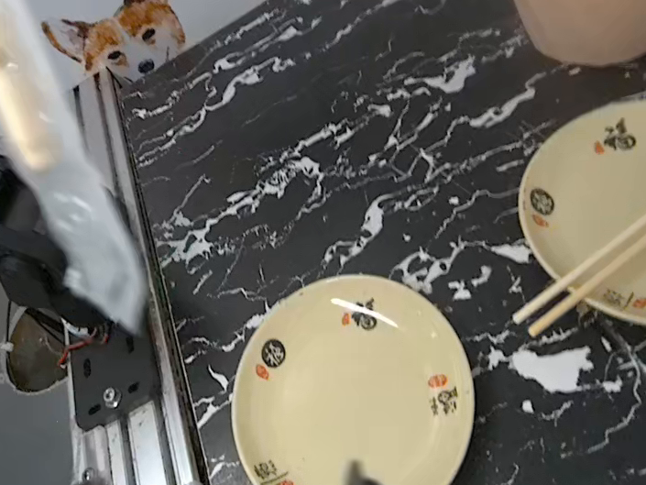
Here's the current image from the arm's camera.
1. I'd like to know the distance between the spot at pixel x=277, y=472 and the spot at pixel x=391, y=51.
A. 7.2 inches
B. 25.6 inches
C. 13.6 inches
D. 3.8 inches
C
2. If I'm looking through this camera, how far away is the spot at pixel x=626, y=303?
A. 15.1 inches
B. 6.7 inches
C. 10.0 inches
A
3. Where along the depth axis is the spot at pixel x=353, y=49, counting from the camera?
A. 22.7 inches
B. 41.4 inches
A
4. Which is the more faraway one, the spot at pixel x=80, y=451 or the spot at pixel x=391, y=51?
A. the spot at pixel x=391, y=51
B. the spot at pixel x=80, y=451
A
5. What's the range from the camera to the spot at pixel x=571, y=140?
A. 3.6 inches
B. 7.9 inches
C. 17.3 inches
C
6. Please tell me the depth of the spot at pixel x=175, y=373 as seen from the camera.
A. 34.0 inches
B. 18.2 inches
B
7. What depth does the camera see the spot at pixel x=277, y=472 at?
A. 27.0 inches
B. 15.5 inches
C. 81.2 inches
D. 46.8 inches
B
